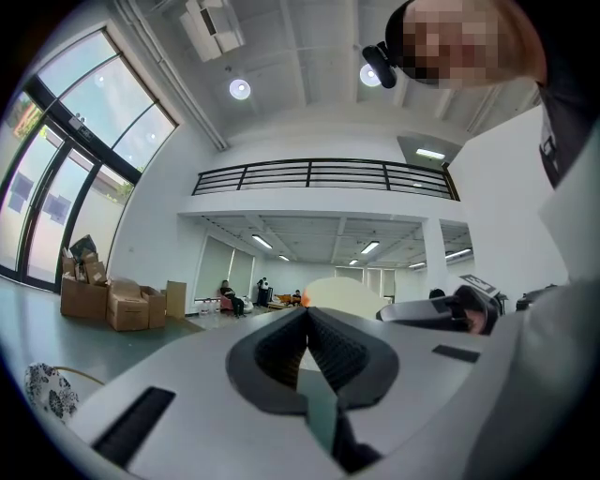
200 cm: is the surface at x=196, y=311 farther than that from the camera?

Yes.

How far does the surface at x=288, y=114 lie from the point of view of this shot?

334 cm.

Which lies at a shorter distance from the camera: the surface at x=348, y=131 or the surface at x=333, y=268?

The surface at x=348, y=131.

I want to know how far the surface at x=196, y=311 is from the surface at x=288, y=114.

638 cm.

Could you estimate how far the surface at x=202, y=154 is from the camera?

327 cm.

